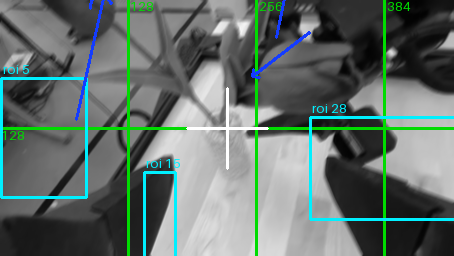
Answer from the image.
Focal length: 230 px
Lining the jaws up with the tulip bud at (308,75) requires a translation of 22 mm right and 44 mm up.
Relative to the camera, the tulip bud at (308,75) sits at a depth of 94 mm.
